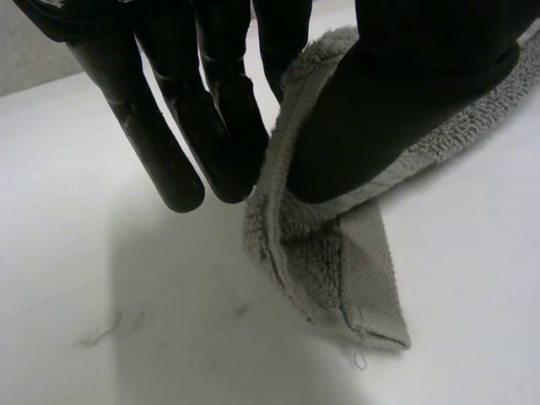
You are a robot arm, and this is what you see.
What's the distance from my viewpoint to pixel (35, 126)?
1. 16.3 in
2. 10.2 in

1

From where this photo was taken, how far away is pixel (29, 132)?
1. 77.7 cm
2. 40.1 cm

2

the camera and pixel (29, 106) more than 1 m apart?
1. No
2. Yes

1

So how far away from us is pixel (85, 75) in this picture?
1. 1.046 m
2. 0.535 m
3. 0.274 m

2

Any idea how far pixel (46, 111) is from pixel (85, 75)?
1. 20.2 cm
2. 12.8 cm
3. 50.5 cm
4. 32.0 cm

2

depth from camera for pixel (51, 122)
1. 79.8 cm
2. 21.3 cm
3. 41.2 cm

3

